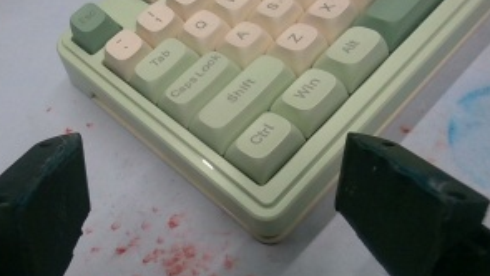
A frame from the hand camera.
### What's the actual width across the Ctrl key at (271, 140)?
Width-wise, the Ctrl key at (271, 140) comes in at 2.2 centimeters.

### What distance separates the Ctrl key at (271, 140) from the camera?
The distance from the camera to the Ctrl key at (271, 140) is 11.8 centimeters.

